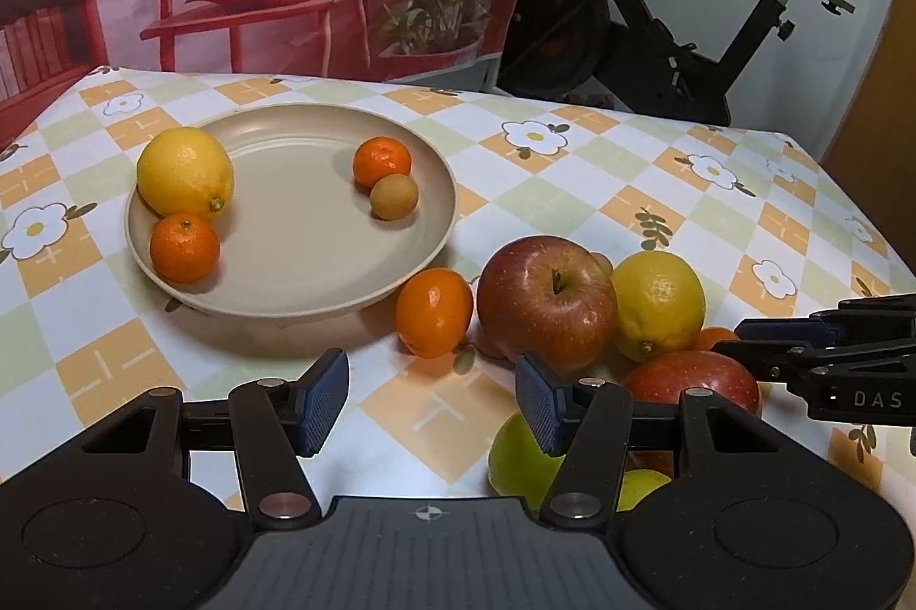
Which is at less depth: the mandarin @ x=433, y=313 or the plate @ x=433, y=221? mandarin
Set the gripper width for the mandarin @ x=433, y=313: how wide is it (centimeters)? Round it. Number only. 4
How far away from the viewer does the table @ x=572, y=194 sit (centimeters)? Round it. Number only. 35
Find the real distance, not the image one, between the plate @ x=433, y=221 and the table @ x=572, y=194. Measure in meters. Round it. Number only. 0.12
